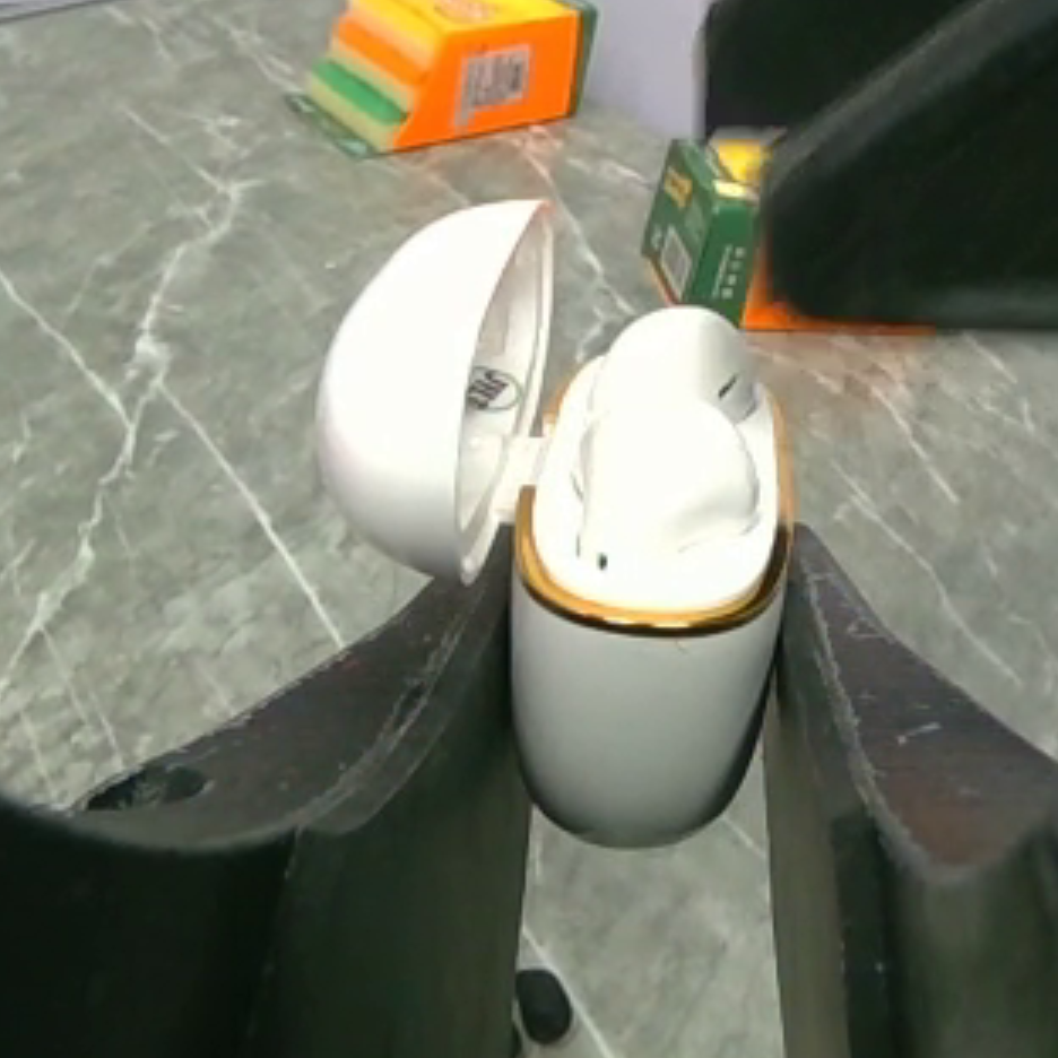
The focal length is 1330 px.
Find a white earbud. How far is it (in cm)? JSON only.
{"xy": [669, 469], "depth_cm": 10.6}
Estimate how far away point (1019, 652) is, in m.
0.51
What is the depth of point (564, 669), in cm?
10.2
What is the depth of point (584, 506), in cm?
10.6
